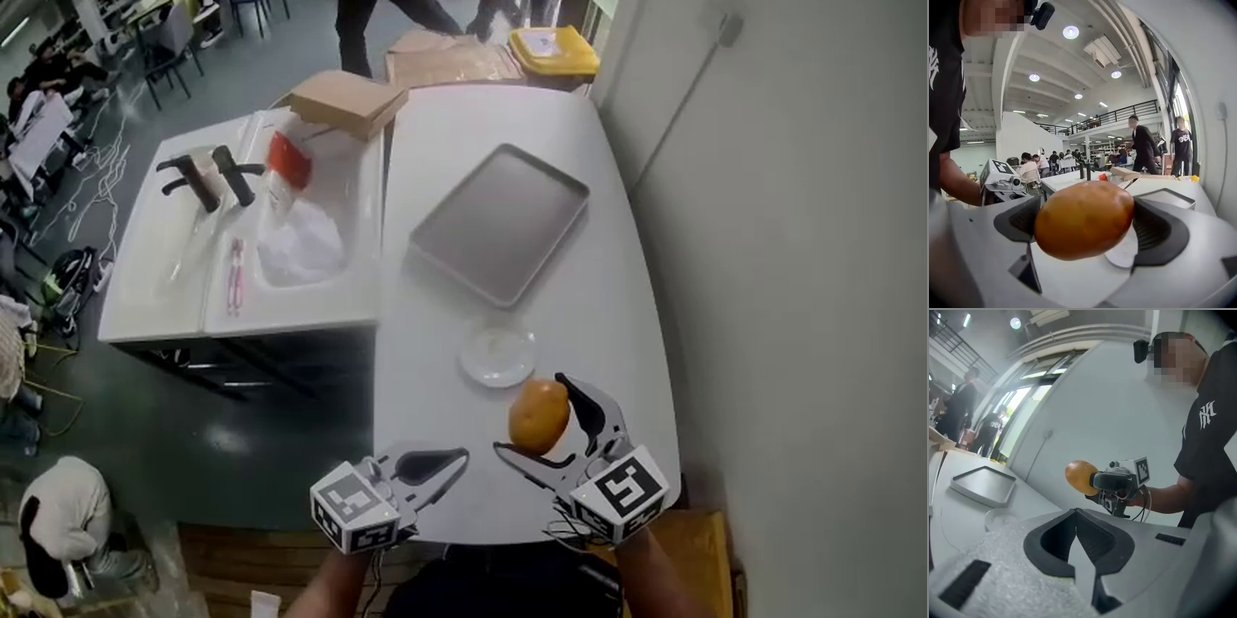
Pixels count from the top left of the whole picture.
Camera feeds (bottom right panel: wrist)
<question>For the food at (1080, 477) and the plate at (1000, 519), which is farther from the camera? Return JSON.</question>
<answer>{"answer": "plate"}</answer>
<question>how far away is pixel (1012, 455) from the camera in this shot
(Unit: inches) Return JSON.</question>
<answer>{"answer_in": 33.5}</answer>
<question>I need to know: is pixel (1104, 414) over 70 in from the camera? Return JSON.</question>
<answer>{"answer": false}</answer>
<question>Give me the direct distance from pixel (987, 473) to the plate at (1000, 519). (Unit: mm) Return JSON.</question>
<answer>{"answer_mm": 391}</answer>
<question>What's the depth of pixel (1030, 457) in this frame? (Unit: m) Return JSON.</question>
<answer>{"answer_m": 0.837}</answer>
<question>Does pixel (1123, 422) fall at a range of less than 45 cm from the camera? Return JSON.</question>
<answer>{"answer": false}</answer>
